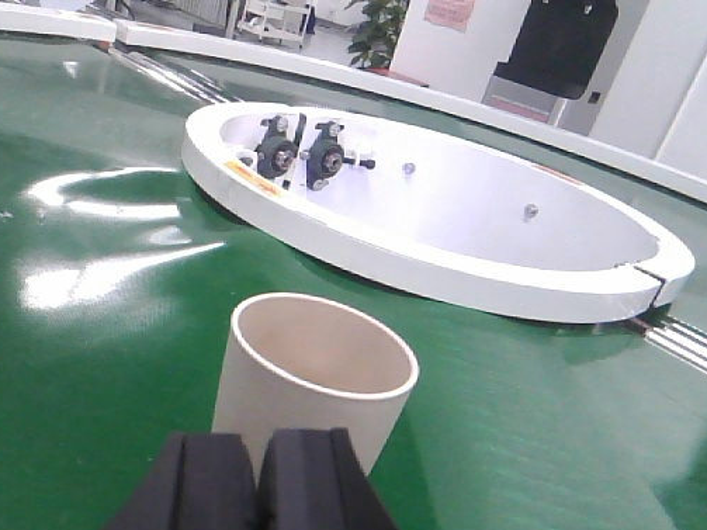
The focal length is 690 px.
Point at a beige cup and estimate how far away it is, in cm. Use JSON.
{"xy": [308, 364], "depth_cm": 32.3}
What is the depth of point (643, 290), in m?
0.653
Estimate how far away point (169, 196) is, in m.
0.680
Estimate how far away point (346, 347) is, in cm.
31.6
